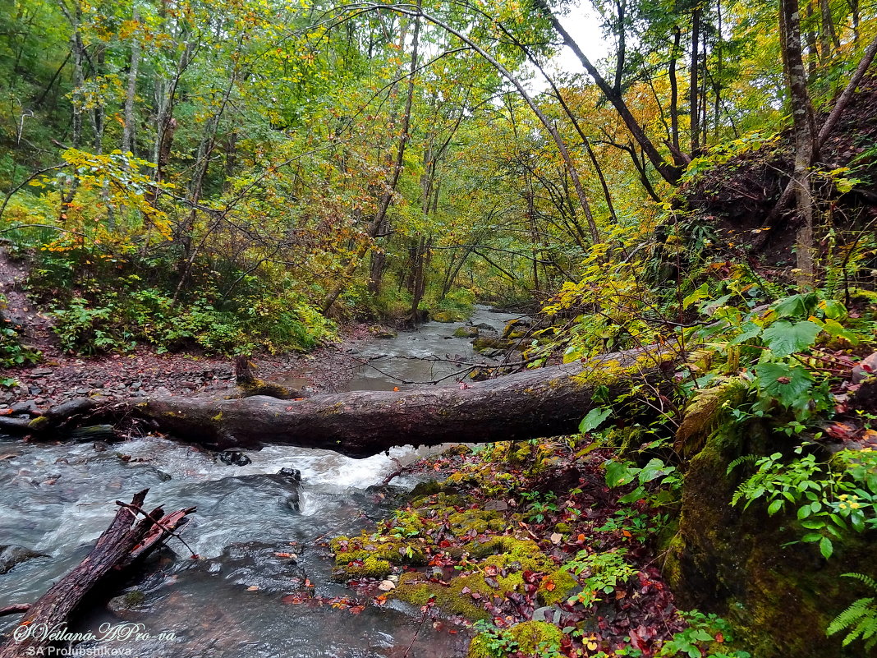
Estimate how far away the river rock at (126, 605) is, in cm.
302.7
